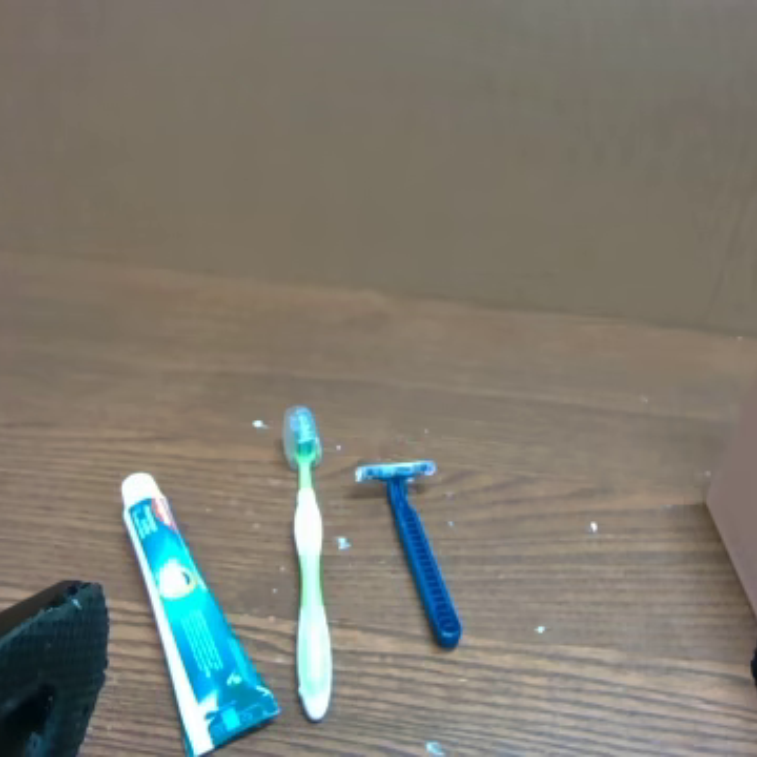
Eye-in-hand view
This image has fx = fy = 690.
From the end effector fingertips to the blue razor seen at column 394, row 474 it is 11 in.
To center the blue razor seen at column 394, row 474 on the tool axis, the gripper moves 1 in left and 5 in down.
